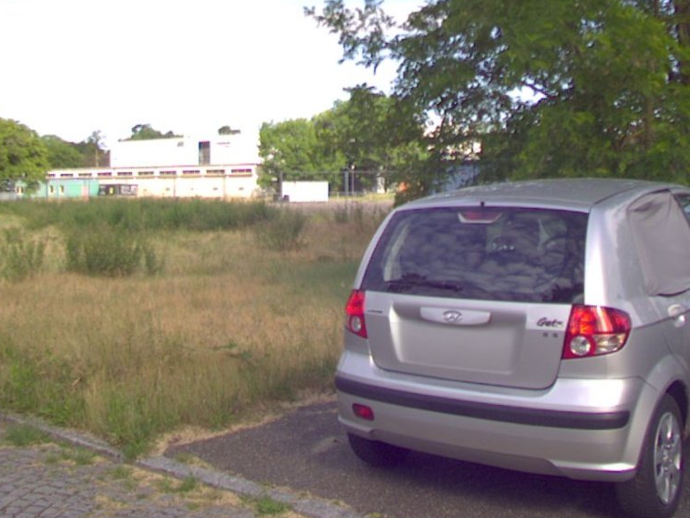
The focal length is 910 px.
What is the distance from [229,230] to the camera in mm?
22758

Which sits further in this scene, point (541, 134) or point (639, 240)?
point (541, 134)

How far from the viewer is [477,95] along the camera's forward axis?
32.6ft

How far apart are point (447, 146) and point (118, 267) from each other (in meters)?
6.83

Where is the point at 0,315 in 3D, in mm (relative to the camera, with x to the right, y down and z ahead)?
(-3937, 630, 10377)

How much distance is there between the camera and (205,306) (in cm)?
1044

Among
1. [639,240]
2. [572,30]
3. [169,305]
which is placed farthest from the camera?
[169,305]

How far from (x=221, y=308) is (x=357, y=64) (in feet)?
11.2

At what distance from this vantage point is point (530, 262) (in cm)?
454

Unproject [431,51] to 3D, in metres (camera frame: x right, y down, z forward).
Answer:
(1.10, -2.57, 11.44)

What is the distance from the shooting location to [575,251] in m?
4.78

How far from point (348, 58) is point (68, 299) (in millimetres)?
4616

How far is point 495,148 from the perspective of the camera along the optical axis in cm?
881

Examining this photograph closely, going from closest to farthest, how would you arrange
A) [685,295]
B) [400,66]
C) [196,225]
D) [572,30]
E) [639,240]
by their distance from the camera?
[639,240] < [685,295] < [572,30] < [400,66] < [196,225]

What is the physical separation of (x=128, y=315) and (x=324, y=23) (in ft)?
14.3

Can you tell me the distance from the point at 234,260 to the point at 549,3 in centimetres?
977

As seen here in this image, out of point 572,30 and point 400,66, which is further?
point 400,66

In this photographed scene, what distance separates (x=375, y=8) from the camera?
11.5 meters

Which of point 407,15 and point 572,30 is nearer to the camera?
point 572,30

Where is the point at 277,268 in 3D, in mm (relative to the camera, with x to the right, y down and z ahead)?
(-1045, 127, 14013)

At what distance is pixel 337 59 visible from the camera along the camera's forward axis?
1161cm

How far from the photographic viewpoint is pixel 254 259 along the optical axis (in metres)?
15.6

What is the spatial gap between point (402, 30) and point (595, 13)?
3.78 meters
